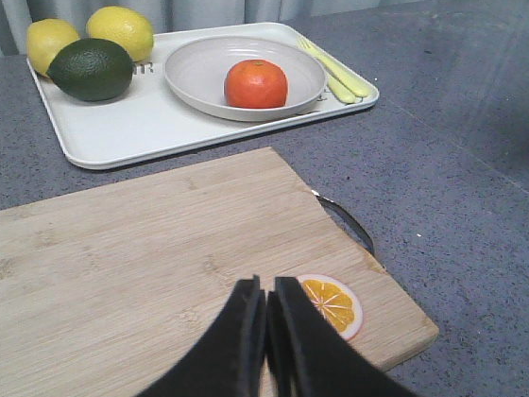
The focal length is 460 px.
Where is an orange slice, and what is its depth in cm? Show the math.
Location: (335, 302)
Edges: (309, 274), (359, 327)
Apparent size = sqrt((359 - 309)**2 + (327 - 274)**2) = 73 px
Physical size ~ 5.1 cm
Distance from the camera = focal length * physical size / apparent size = 460 * 5.1 / 73 = 32.1 cm
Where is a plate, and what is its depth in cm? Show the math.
Location: (196, 68)
Edges: (165, 71), (324, 86)
Apparent size = sqrt((324 - 165)**2 + (86 - 71)**2) = 160 px
Physical size ~ 19.3 cm
Distance from the camera = focal length * physical size / apparent size = 460 * 19.3 / 160 = 55.5 cm
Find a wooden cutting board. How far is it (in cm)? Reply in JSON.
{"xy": [92, 287], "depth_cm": 31.8}
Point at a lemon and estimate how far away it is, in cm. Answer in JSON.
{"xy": [119, 24], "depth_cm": 55.3}
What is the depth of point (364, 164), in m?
0.485
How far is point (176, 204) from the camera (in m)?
0.389
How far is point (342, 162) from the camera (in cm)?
48.6
